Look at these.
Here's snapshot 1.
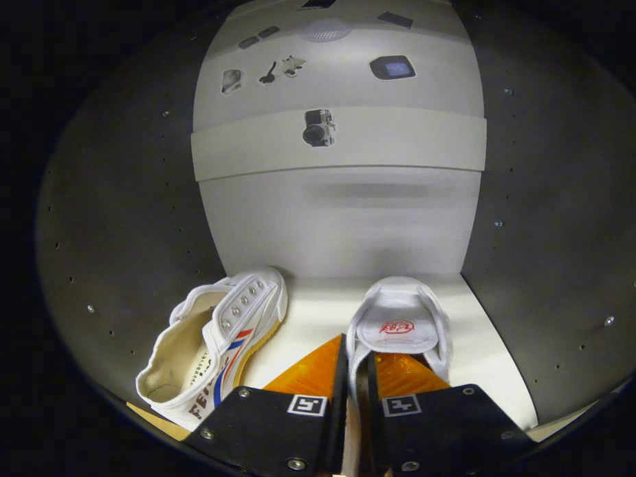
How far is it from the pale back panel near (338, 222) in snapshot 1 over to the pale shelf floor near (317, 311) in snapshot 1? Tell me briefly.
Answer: Close to 11.6 cm.
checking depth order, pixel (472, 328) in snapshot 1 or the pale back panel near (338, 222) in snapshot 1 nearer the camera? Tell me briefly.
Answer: Pixel (472, 328) in snapshot 1, it seems.
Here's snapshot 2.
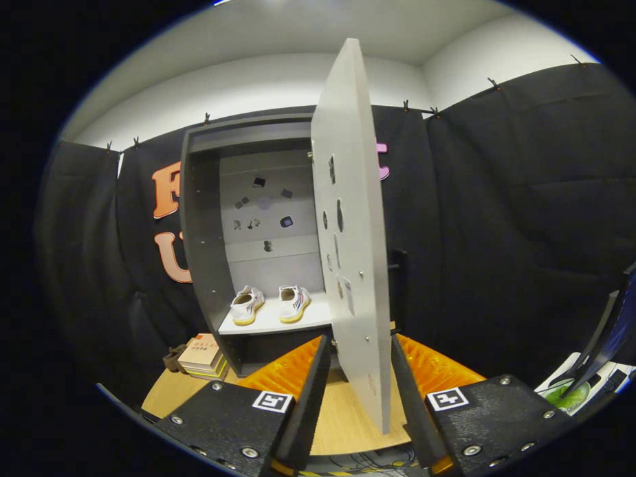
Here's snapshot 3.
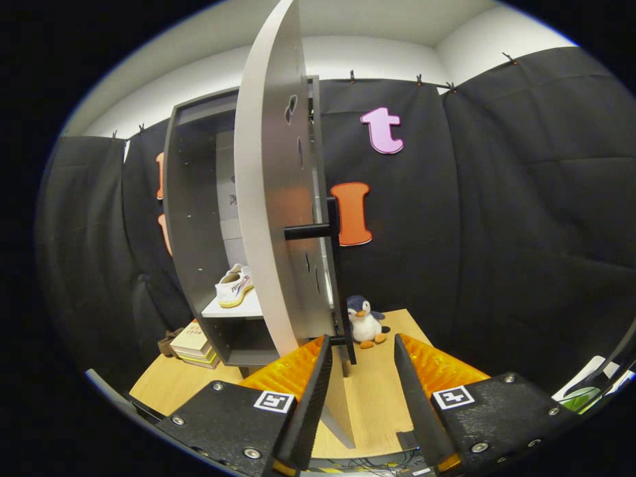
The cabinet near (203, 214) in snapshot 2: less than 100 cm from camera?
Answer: Yes.
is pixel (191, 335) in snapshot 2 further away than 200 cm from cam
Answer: No.
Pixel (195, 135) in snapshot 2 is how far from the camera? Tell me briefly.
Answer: 48.4 cm, roughly.
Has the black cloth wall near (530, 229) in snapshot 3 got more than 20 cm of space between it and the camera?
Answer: Yes.
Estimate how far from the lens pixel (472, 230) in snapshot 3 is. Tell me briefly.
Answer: Roughly 87.5 cm.
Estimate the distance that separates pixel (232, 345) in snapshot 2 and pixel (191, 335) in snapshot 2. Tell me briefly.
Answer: About 68.5 cm.
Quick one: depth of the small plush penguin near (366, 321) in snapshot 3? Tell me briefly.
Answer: Close to 72.1 cm.
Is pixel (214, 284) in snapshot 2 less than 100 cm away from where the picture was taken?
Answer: Yes.
